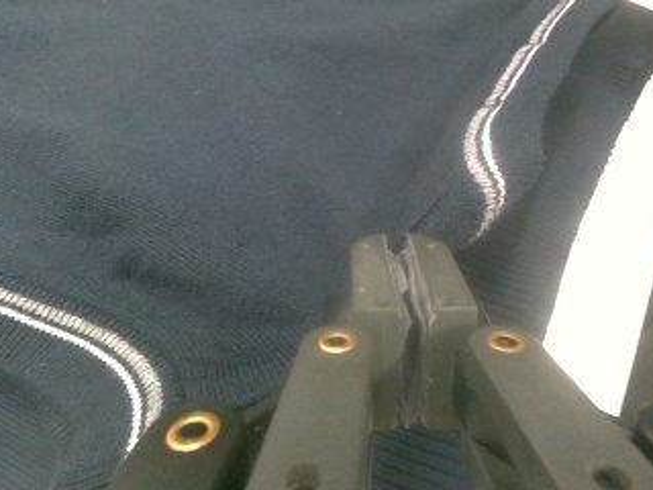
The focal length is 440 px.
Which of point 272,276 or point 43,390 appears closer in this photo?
point 43,390

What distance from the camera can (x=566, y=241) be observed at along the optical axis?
0.555ft

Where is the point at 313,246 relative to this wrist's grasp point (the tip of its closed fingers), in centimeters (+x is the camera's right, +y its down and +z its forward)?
(-2.1, -0.7, 4.9)

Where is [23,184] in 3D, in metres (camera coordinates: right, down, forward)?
(-0.114, -0.023, 0.173)

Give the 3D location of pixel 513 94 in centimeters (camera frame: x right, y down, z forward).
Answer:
(7.6, -6.1, 17.4)

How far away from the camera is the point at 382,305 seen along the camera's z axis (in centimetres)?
8.0

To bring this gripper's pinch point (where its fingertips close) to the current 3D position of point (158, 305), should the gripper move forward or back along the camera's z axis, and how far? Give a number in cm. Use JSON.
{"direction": "forward", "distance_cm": 2.6}

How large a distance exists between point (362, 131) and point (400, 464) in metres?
0.135

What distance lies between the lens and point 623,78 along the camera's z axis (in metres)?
0.220

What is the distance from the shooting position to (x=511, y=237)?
0.167 metres

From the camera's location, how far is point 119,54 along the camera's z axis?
0.217 m

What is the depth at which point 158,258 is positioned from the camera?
5.78 inches

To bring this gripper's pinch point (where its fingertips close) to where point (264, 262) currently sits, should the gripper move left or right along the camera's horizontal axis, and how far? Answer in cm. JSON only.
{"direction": "left", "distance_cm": 3.8}

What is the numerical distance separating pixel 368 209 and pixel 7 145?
5.71 inches

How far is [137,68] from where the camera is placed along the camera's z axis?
21.2cm

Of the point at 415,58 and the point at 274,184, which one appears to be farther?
the point at 415,58

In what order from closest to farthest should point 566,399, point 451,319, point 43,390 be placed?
point 566,399, point 451,319, point 43,390

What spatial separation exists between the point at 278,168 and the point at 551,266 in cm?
11.2

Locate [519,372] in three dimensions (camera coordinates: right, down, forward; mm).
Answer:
(28, 19, 63)

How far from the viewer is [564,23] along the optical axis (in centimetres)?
19.7

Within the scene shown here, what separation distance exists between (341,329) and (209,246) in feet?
0.289

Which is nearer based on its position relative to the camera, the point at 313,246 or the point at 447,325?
the point at 447,325

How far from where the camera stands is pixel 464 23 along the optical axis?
234mm

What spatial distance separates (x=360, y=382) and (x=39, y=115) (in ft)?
0.642

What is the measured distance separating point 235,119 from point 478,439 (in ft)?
0.528

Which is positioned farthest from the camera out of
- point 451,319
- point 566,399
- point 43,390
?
point 43,390

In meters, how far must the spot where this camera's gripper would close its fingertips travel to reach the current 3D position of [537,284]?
0.075
